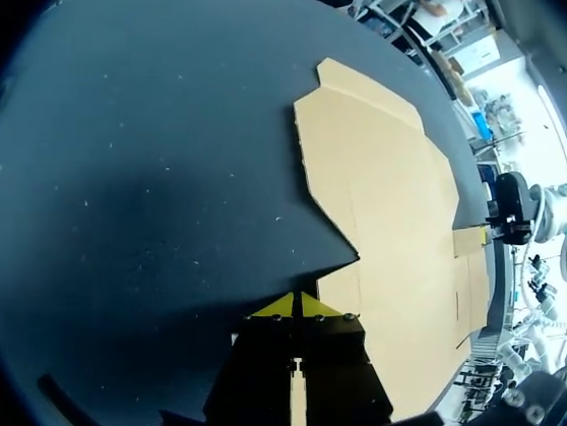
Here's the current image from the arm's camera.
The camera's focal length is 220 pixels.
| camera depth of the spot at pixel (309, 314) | 0.082 meters |
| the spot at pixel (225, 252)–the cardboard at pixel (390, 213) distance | 0.129 meters |
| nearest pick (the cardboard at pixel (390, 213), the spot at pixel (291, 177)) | the spot at pixel (291, 177) |
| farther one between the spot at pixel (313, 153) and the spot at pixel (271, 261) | the spot at pixel (313, 153) |
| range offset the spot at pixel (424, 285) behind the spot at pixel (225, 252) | 0.066 meters |
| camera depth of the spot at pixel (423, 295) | 0.159 meters |
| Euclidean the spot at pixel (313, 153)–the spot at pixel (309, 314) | 0.095 meters |
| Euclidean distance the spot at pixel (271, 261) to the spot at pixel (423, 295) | 0.155 meters |
